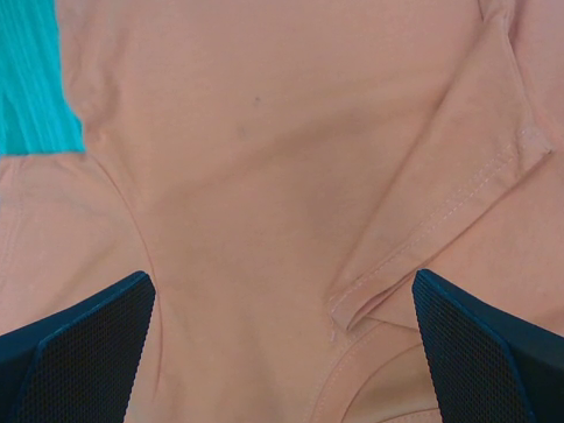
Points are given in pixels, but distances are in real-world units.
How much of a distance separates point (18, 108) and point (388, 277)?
0.936 ft

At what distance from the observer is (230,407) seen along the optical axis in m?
0.277

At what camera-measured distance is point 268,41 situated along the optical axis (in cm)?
29.3

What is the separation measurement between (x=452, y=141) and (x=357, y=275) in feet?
0.309

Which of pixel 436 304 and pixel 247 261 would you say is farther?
pixel 247 261

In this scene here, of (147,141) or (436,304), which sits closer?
(436,304)

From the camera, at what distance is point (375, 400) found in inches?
10.16

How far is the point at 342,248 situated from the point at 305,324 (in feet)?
0.163

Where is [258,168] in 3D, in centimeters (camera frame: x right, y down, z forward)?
(-1.5, -2.6, 28.6)

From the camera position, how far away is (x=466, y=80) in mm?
260

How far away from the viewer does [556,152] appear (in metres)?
0.246

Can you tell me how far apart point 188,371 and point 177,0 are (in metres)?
0.241

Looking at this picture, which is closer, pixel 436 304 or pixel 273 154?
pixel 436 304

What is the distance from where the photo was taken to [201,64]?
11.90 inches

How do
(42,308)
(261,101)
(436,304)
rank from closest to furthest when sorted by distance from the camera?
(436,304) → (261,101) → (42,308)

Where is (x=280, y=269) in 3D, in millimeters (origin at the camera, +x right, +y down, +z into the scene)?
(-1, 35, 277)

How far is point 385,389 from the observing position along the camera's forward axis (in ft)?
0.845

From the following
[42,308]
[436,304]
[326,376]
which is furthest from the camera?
[42,308]

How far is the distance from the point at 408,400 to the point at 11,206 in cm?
29.2

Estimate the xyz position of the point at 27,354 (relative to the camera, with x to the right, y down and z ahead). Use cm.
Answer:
(-4.6, 2.6, 8.4)

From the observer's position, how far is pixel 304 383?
0.877 feet

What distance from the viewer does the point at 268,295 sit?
277mm

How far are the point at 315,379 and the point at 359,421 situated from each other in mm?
34
